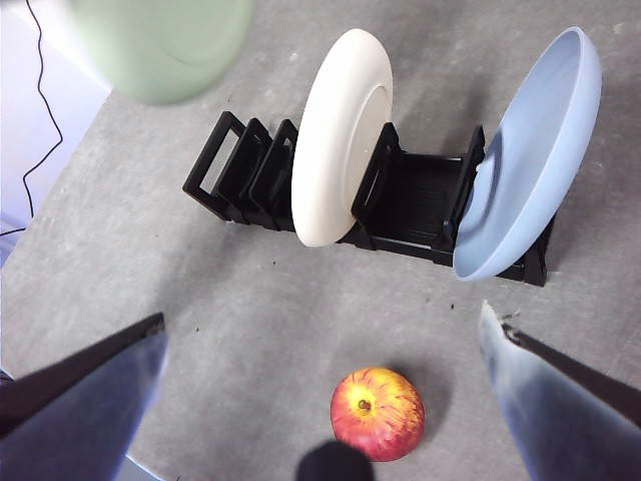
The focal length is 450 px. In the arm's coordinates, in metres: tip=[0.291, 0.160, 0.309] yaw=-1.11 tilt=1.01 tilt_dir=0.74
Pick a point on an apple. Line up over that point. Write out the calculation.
Apple: at (377, 410)
Where the gripper would land: (474, 458)
Gap right in the picture ~ -0.059 m
Gap up in the picture ~ 0.028 m
Picture right, in the arm's axes = (cos(yaw), sin(yaw)) = (cos(-1.11), sin(-1.11)) = (0.445, -0.896)
Picture up, in the arm's axes = (-sin(yaw), cos(yaw)) = (0.896, 0.445)
Move = gap right * picture right + gap up * picture up = -0.059 * (0.445, -0.896) + 0.028 * (0.896, 0.445) = (-0.001, 0.065) m
Goal = tip + move = (0.291, 0.160) + (-0.001, 0.065) = (0.290, 0.225) m
Length of the move = sqrt((-0.001)**2 + 0.065**2) = 0.065 m
Lined up already (within 0.02 m)? 0.065 >= 0.02, so no
